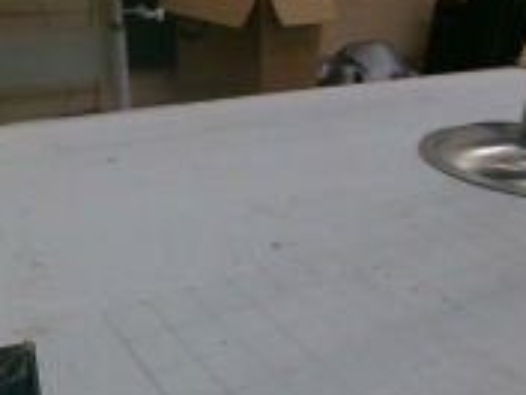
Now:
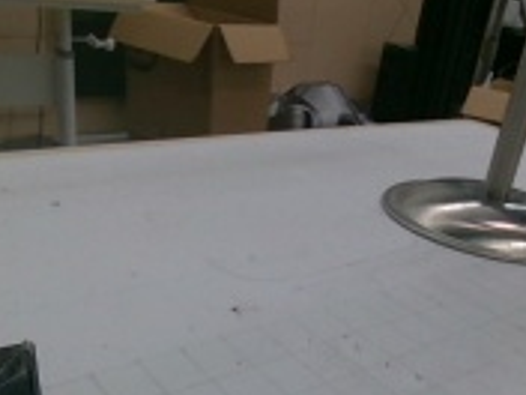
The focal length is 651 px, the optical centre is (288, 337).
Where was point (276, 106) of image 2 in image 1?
[326, 68]
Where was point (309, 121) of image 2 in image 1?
[359, 80]
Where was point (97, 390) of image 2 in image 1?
[152, 312]
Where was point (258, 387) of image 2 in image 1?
[294, 309]
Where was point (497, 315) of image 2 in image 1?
[524, 246]
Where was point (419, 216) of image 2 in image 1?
[455, 160]
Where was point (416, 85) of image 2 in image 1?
[470, 38]
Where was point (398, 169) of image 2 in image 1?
[437, 116]
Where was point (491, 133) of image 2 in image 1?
out of view
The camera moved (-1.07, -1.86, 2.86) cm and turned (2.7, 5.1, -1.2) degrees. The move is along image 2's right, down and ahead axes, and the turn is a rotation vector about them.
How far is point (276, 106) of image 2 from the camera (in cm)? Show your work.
Match in image 1: (326, 68)
Lens distortion: small
With the camera's turn undone = (326, 68) rotated by (-2.7, -5.1, 1.2) degrees = (273, 104)
Parallax in x = 273 - 276 = -3 px, too small to triangulate
Estimated depth ≈ 261.8 cm
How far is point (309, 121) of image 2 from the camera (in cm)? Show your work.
Match in image 1: (359, 80)
Lens distortion: small
With the camera's turn undone = (359, 80) rotated by (-2.7, -5.1, 1.2) degrees = (305, 117)
Parallax in x = 305 - 309 = -4 px, too small to triangulate
Estimated depth ≈ 256.8 cm
